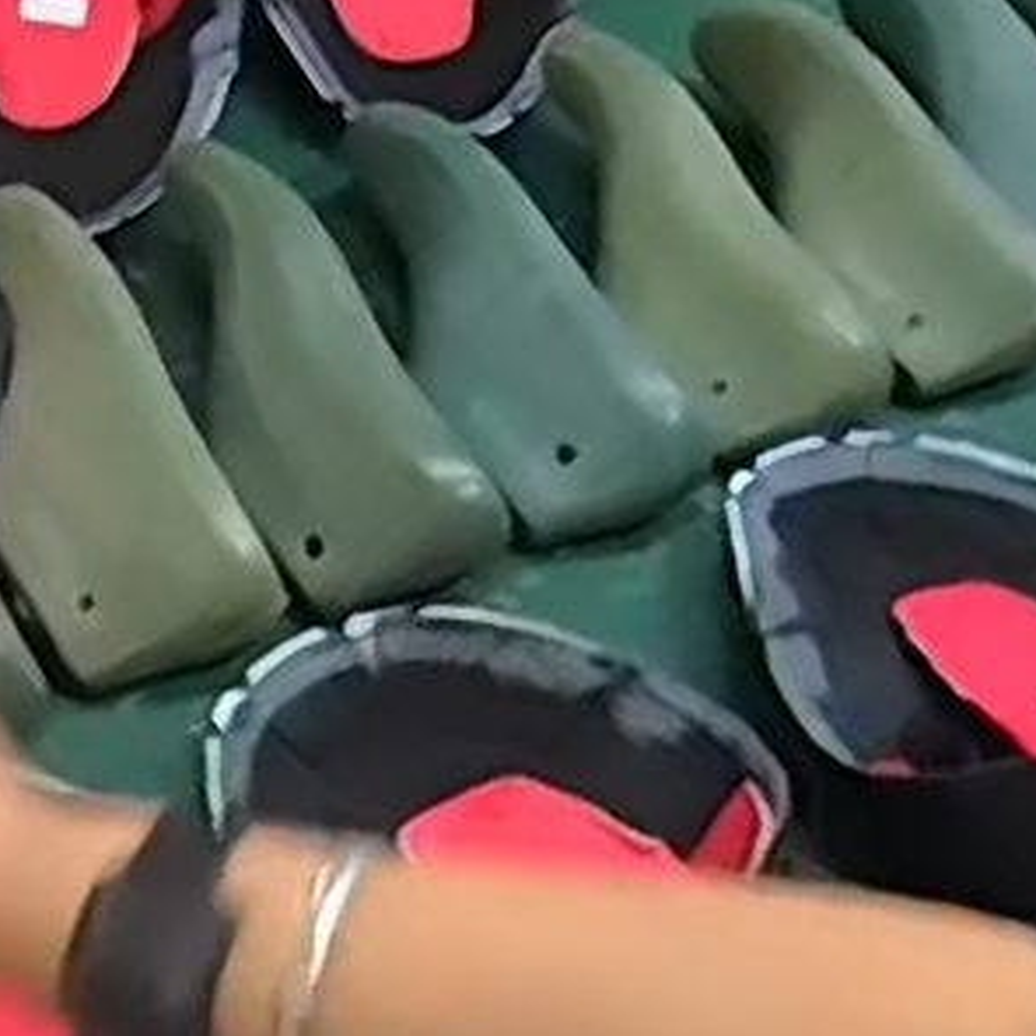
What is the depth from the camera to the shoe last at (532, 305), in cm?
89.5
